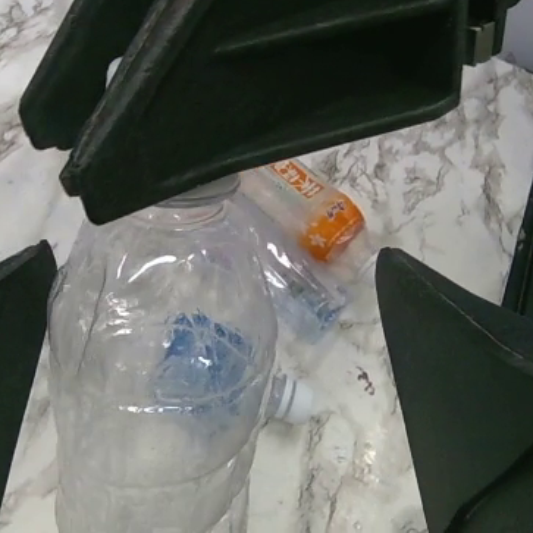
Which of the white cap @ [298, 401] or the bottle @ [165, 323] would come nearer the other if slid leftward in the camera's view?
the white cap

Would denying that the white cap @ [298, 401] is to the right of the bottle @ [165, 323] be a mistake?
yes

